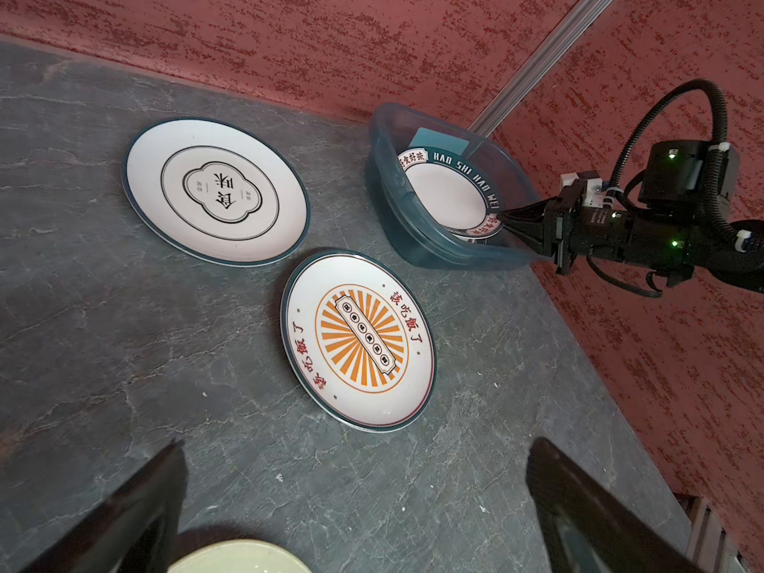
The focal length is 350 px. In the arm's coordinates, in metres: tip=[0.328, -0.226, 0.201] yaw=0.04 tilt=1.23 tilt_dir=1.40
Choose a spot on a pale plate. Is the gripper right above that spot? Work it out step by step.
Pale plate: at (218, 194)
Spot straight below the gripper: (200, 532)
Offset right in the image ≈ -0.056 m, after correcting for the viewing angle (in raw pixels, the point is right of the landing spot)
Offset up in the image ≈ 0.266 m
Image right, in the arm's axes = (cos(yaw), sin(yaw)) = (cos(0.04), sin(0.04)) = (0.999, 0.040)
Image up, in the arm's axes = (-sin(yaw), cos(yaw)) = (-0.040, 0.999)
Move = offset right · image right + offset up · image up = -0.056 · (0.999, 0.040) + 0.266 · (-0.040, 0.999) = (-0.067, 0.263) m
New position = tip + move = (0.328, -0.226) + (-0.067, 0.263) = (0.261, 0.037) m
Distance to move = √((-0.067)² + 0.263²) = 0.271 m
Lined up (within 0.02 m)? 0.271 ≥ 0.02, so no
